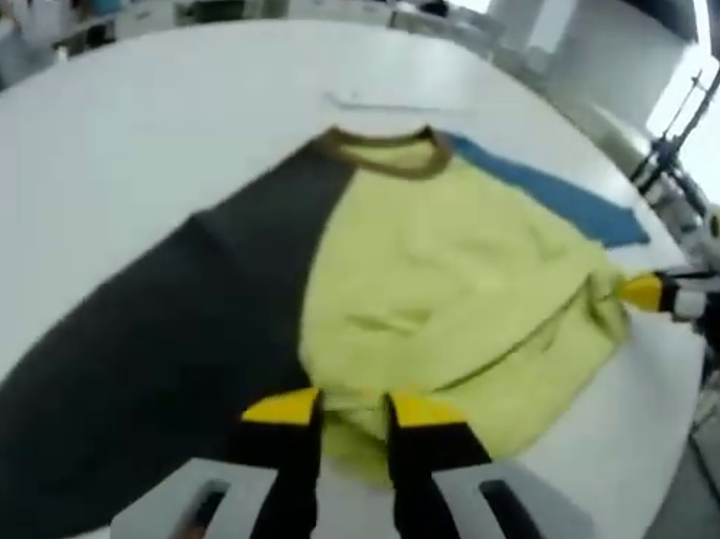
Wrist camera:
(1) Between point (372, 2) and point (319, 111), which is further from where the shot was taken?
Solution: point (372, 2)
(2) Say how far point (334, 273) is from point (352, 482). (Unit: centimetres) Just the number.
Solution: 11.7
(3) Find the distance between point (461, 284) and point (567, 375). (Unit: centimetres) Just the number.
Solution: 10.6
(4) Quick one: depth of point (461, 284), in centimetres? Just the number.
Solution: 19.6
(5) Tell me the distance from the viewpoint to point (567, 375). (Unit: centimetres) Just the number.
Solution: 17.1
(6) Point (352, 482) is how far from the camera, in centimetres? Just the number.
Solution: 12.1
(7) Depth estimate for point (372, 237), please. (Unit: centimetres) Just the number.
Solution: 20.5
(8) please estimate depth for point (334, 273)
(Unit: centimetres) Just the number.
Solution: 18.1
